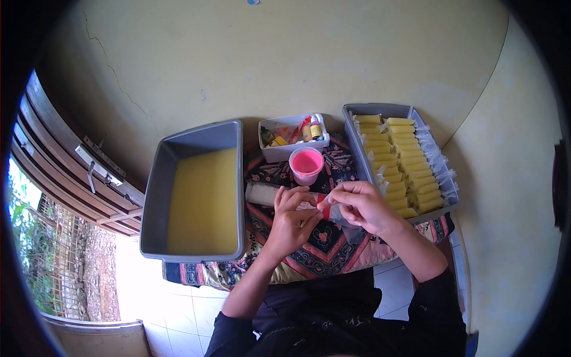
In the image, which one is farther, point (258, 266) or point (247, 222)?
point (247, 222)

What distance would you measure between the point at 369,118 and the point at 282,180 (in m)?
0.35

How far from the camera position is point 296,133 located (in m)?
0.59

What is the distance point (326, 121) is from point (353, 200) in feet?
1.39

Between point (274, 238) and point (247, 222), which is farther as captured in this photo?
point (247, 222)

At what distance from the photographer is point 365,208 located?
272 millimetres

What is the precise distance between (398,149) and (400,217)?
330 mm

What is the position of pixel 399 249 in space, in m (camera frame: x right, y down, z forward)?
(0.211, 0.122, 0.284)

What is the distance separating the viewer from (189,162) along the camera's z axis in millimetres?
570

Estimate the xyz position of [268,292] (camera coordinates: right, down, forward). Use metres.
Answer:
(-0.066, 0.359, 0.532)

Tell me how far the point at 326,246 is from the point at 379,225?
209 millimetres

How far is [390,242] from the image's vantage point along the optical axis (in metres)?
0.28

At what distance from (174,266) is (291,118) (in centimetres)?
57.6

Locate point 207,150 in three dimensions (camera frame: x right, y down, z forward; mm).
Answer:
(-269, -118, 562)

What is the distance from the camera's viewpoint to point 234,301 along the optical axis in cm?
31.9

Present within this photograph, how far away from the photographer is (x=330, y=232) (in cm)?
46.8

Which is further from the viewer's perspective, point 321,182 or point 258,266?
point 321,182

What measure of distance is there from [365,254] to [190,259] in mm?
430

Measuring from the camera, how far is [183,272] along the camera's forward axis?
1.376 feet

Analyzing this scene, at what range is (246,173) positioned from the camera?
0.55 metres

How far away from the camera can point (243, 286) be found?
32.5 cm
